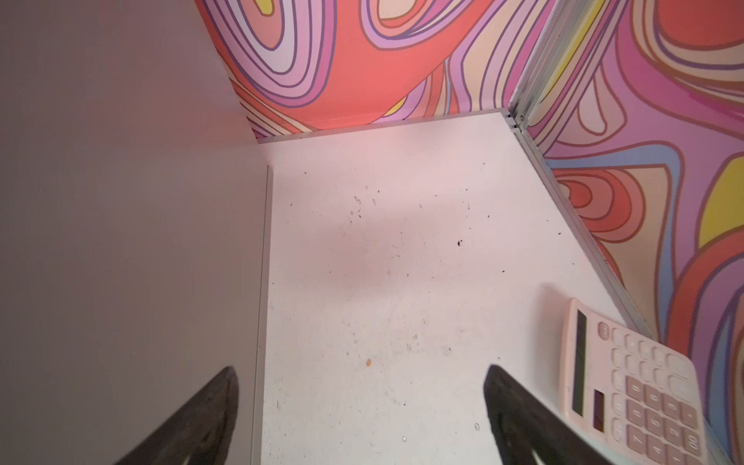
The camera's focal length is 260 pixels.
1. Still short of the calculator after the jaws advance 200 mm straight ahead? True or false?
False
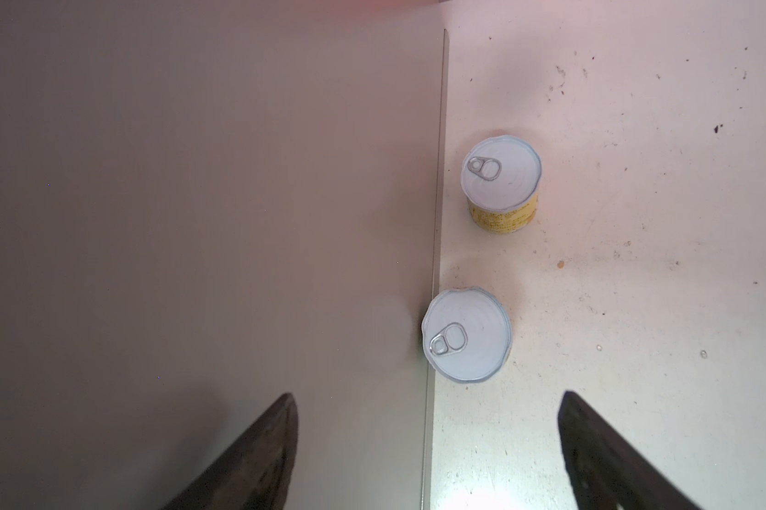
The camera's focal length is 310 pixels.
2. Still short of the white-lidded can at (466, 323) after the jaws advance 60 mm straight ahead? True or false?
True
